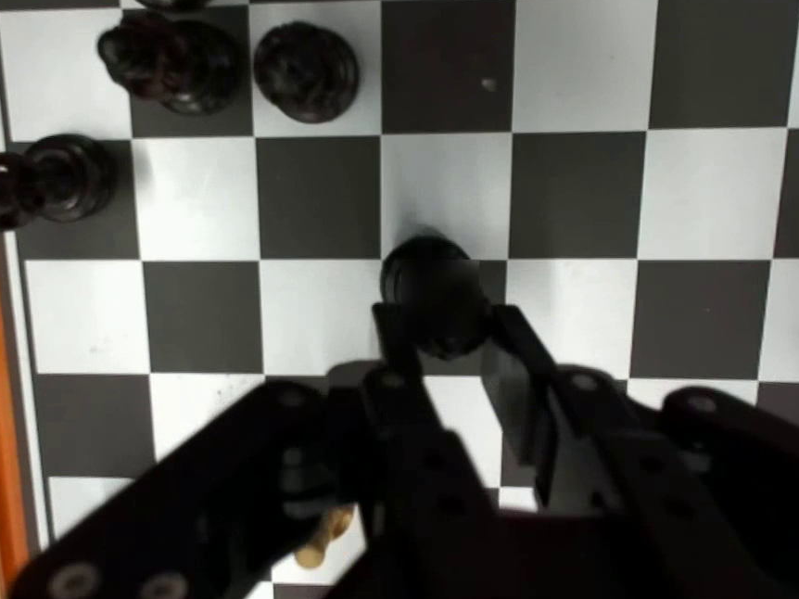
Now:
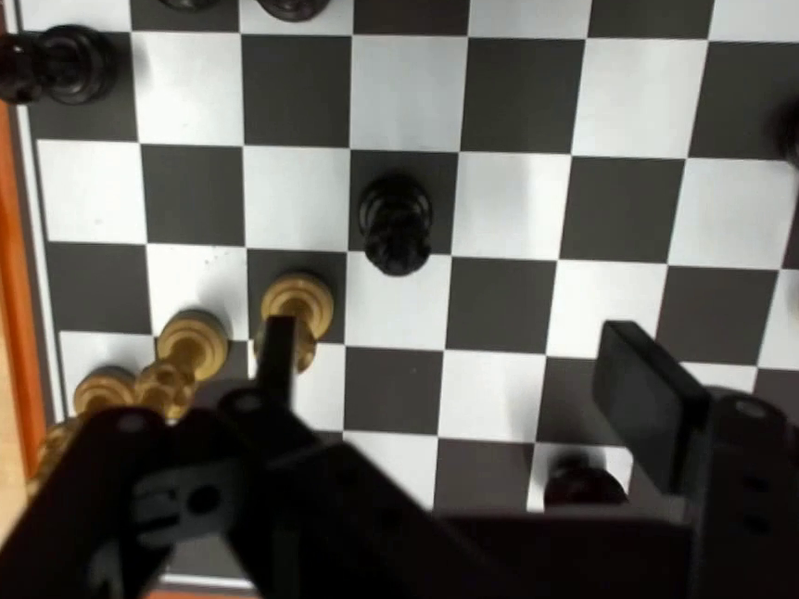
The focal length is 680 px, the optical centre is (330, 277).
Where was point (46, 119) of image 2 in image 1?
[36, 237]
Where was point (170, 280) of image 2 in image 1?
[176, 413]
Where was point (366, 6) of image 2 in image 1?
[396, 103]
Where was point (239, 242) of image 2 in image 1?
[257, 369]
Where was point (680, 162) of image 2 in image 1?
[765, 264]
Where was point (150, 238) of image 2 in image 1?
[154, 367]
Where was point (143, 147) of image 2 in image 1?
[145, 265]
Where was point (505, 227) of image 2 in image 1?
[565, 342]
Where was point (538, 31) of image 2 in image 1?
[592, 123]
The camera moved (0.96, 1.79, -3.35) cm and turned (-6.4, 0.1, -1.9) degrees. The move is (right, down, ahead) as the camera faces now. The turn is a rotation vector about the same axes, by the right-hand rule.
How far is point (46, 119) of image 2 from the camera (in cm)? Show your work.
Match in image 1: (36, 237)
Lens distortion: small
With the camera's turn undone = (36, 237) rotated by (6.4, -0.1, 1.9) degrees = (33, 150)
Shift in y = 150 - 119 = 31 px
Pixels from centre = 150 - 277 = -127 px
Depth = (focal length · move down - pixels from centre · move ahead) / shift = (680 · 1.79 - (-127) · (-3.35)) / 31 = (1217.2 - 425.45) / 31 = 791.75 / 31 = 25.5 cm
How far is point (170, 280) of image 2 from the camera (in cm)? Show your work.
Match in image 1: (176, 413)
Lens distortion: small
With the camera's turn undone = (176, 413) rotated by (6.4, -0.1, 1.9) degrees = (174, 330)
Shift in y = 330 - 280 = 50 px
Pixels from centre = 330 - 277 = 53 px
Depth = (focal length · move down - pixels from centre · move ahead) / shift = (680 · 1.79 - 53 · (-3.35)) / 50 = (1217.2 - (-177.55)) / 50 = 1394.75 / 50 = 27.9 cm
